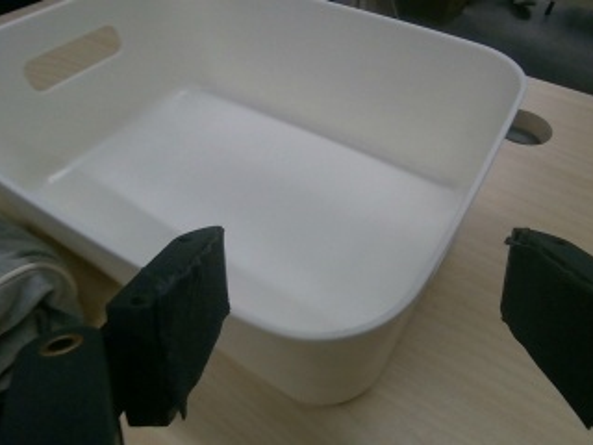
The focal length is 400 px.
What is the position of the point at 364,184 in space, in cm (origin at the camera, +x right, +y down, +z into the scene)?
(4.8, -2.7, 28.0)

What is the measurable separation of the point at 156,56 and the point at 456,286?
28.0 centimetres

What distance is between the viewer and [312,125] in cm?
31.8

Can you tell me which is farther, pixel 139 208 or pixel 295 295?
pixel 139 208

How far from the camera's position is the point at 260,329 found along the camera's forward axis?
4.03 inches

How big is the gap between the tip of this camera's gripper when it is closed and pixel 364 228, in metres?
0.148

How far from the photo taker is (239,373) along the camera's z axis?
204 mm

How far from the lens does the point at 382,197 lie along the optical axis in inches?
10.70

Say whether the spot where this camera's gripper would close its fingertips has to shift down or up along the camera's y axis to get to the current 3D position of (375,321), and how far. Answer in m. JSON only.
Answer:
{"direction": "down", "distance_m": 0.020}

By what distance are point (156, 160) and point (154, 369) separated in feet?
0.862

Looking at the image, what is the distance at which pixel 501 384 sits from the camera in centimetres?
19.2

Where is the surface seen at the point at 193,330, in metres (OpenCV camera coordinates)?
(-0.020, 0.021, 0.079)

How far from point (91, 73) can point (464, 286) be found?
0.284 m

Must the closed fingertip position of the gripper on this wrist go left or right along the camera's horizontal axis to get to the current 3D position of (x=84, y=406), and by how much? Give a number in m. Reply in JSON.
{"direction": "left", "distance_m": 0.044}

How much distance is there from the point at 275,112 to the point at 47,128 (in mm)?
160

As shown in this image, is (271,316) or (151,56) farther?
(151,56)

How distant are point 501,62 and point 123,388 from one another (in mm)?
229

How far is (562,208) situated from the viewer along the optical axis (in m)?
0.262

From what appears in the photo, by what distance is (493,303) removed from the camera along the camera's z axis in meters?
0.220

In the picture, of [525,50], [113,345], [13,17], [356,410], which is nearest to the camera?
[113,345]

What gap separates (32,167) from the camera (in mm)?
279

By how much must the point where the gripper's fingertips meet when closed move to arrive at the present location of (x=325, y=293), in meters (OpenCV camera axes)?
(-0.001, 0.032, 0.118)

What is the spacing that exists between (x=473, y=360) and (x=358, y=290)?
0.231 ft

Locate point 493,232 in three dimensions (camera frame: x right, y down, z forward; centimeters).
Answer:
(12.8, 0.7, 25.1)

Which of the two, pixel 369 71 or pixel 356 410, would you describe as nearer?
pixel 356 410

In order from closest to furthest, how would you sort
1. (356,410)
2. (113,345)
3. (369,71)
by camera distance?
(113,345), (356,410), (369,71)

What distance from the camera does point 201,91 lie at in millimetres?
355
